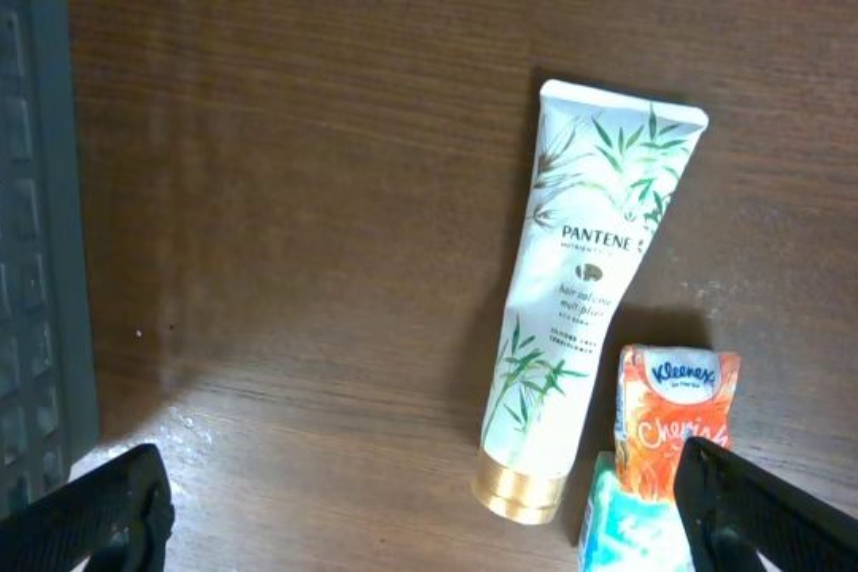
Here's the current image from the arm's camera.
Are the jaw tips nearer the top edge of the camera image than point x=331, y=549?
Yes.
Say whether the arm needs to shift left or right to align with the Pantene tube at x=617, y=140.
Right, I think.
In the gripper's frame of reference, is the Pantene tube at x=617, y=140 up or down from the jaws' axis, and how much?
It's 2.9cm up.
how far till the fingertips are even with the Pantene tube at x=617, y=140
About 16.9cm.
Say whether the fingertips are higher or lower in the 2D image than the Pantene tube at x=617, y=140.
In the 2D image, the fingertips appear lower than the Pantene tube at x=617, y=140.
